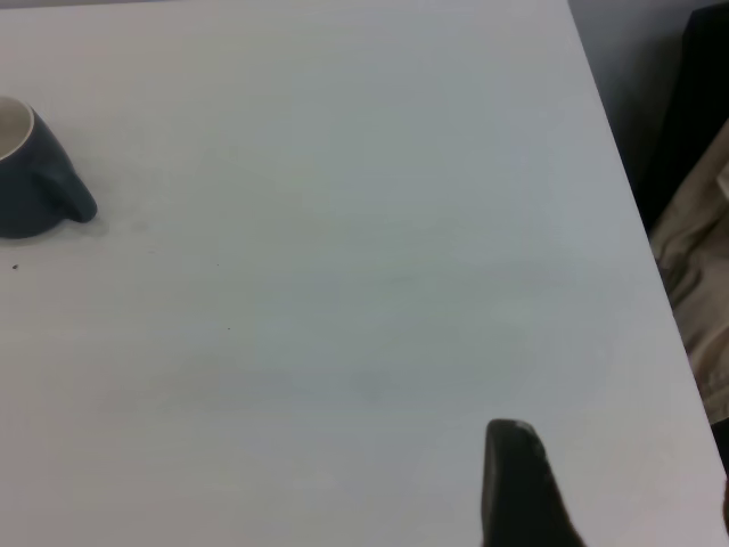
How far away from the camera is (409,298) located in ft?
1.809

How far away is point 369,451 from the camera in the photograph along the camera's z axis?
19.08 inches

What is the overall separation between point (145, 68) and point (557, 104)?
1.337 ft

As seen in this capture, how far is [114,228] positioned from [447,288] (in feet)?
0.938

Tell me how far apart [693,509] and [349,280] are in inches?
11.46

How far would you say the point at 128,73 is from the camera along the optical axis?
69.8 centimetres

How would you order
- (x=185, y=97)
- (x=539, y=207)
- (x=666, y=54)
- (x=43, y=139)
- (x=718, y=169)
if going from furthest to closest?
1. (x=666, y=54)
2. (x=718, y=169)
3. (x=185, y=97)
4. (x=539, y=207)
5. (x=43, y=139)

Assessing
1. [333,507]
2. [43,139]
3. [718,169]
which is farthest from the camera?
[718,169]

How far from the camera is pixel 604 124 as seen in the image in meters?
0.648

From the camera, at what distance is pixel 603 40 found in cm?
99.5

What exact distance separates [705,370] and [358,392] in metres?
0.552

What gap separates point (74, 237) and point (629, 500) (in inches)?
18.64

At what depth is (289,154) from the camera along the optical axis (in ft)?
2.087

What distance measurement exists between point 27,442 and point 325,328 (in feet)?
0.739

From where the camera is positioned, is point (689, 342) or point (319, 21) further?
point (689, 342)

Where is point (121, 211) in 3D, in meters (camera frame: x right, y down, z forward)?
(-0.205, -0.059, 0.603)

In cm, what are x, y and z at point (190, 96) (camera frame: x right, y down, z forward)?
(-16.3, -17.9, 67.9)

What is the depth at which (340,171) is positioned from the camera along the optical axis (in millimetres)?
624

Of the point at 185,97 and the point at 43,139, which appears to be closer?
the point at 43,139

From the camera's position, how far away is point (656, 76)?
1.057 m

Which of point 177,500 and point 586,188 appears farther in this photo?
point 586,188

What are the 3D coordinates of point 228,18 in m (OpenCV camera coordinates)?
(-0.138, -0.277, 0.741)

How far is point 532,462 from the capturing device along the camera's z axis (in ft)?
0.356
